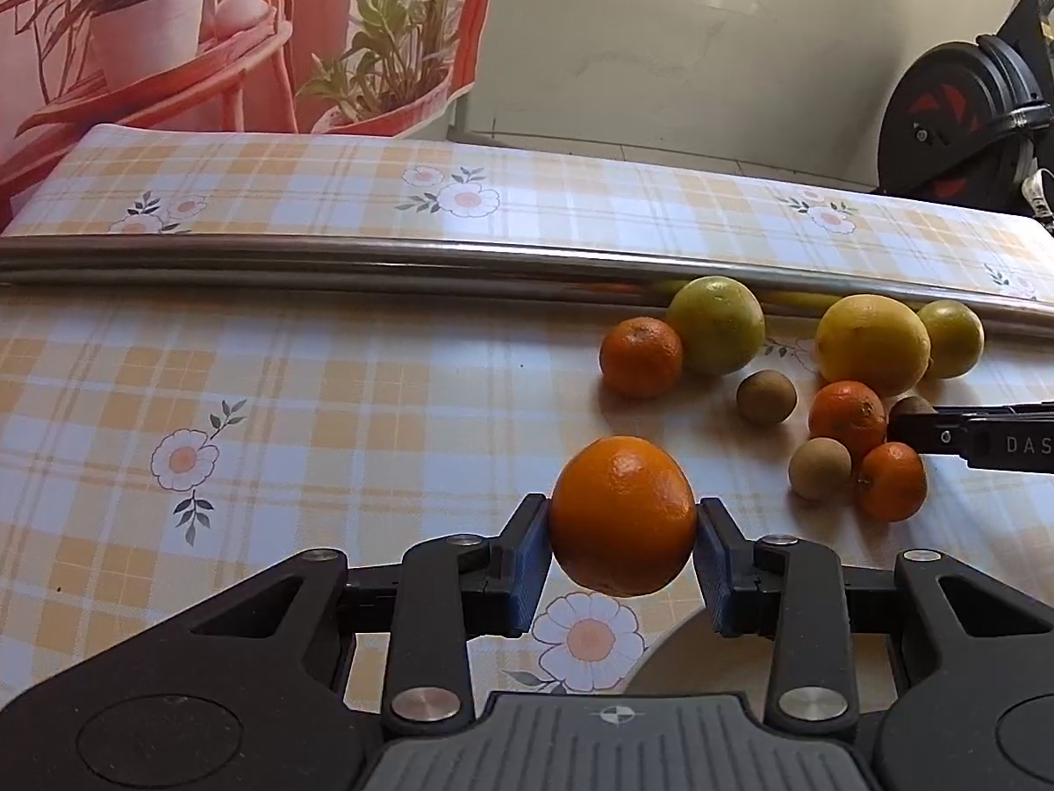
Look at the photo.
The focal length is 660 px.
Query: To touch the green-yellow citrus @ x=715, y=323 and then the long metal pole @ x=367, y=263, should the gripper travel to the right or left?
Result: Left
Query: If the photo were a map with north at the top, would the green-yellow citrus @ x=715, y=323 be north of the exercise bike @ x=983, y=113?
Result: No
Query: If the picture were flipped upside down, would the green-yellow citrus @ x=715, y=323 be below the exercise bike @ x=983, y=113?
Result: No
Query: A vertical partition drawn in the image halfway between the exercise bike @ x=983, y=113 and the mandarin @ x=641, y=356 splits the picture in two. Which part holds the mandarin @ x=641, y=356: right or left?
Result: Left
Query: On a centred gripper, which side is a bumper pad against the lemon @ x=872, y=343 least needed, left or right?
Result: Left
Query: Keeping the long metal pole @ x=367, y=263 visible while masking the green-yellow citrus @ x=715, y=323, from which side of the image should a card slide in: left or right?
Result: Right
